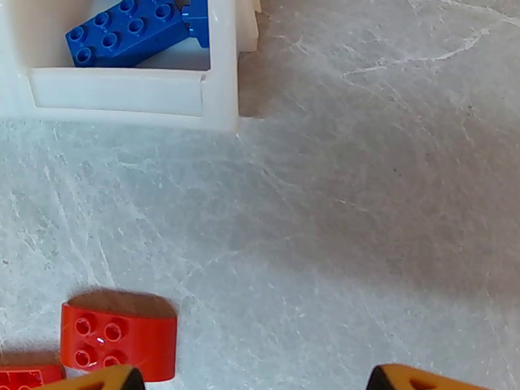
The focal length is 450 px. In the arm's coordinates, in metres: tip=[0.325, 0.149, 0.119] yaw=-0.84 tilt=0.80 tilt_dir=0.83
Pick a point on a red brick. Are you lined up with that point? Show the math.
Red brick: at (9, 380)
Spot straight below the gripper: (278, 331)
Error right in the picture ≈ -0.140 m
Error up in the picture ≈ -0.037 m
Picture right, in the arm's axes = (cos(yaw), sin(yaw)) = (cos(-0.84), sin(-0.84)) = (0.667, -0.745)
Picture up, in the arm's axes = (-sin(yaw), cos(yaw)) = (0.745, 0.667)
Move = error right × picture right + error up × picture up = -0.140 × (0.667, -0.745) + (-0.037) × (0.745, 0.667) = (-0.121, 0.080) m
Target = tip + move = (0.325, 0.149) + (-0.121, 0.080) = (0.204, 0.229) m
Distance to move = √((-0.121)² + 0.080²) = 0.145 m
Lined up (within 0.02 m)? 0.145 ≥ 0.02, so no
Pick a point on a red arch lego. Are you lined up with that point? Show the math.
Red arch lego: at (119, 342)
Spot straight below the gripper: (278, 331)
Error right in the picture ≈ -0.073 m
Error up in the picture ≈ -0.006 m
Picture right, in the arm's axes = (cos(yaw), sin(yaw)) = (cos(-0.84), sin(-0.84)) = (0.667, -0.745)
Picture up, in the arm's axes = (-sin(yaw), cos(yaw)) = (0.745, 0.667)
Move = error right × picture right + error up × picture up = -0.073 × (0.667, -0.745) + (-0.006) × (0.745, 0.667) = (-0.053, 0.050) m
Target = tip + move = (0.325, 0.149) + (-0.053, 0.050) = (0.272, 0.199) m
Distance to move = √((-0.053)² + 0.050²) = 0.073 m
Lined up (within 0.02 m)? 0.073 ≥ 0.02, so no
